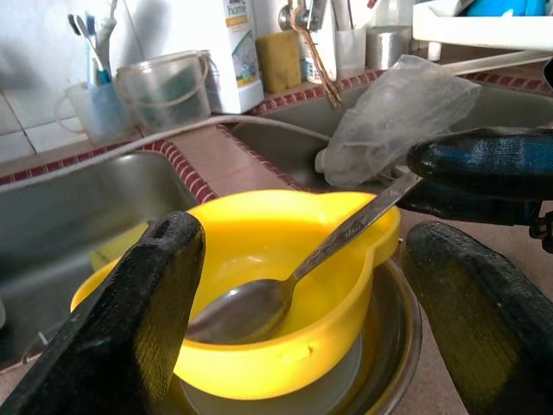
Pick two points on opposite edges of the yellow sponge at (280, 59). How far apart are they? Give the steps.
Physical size: about 8.8 cm
Edges: (275, 34), (286, 88)
Size in pixels = sqrt((286 - 275)^2 + (88 - 34)^2) = 55 px
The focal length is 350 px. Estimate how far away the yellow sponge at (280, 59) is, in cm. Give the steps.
Depth = focal length * physical size / size in pixels = 350 * 8.8 / 55 = 56.0 cm
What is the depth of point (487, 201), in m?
0.17
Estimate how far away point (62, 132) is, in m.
0.52
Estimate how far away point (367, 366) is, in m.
0.15
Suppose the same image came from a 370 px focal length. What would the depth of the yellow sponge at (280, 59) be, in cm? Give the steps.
Depth = focal length * physical size / size in pixels = 370 * 8.8 / 55 = 59.2 cm
